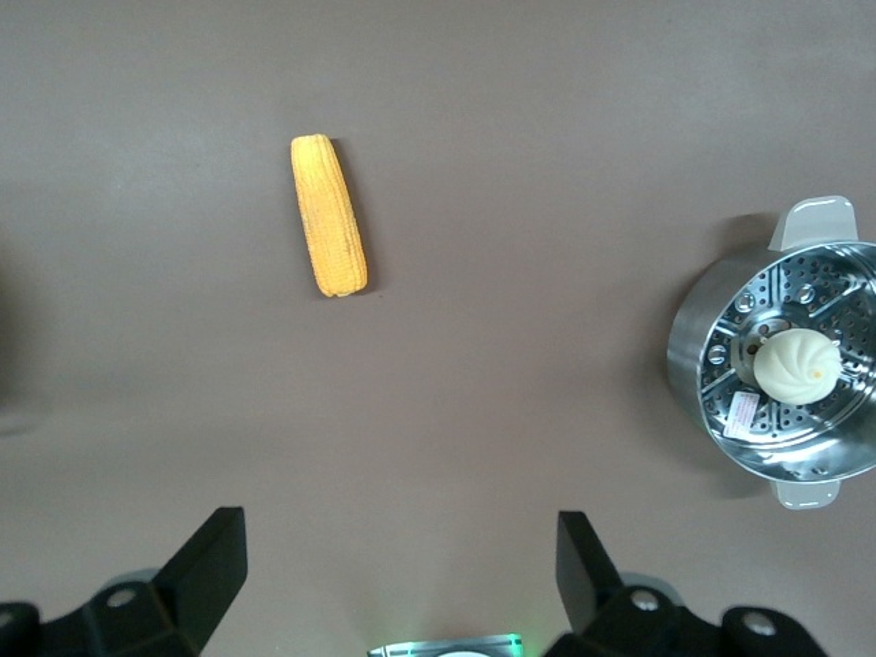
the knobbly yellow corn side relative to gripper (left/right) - Left.
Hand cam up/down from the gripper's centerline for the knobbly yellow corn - Up.
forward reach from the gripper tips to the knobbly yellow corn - 35.6cm.
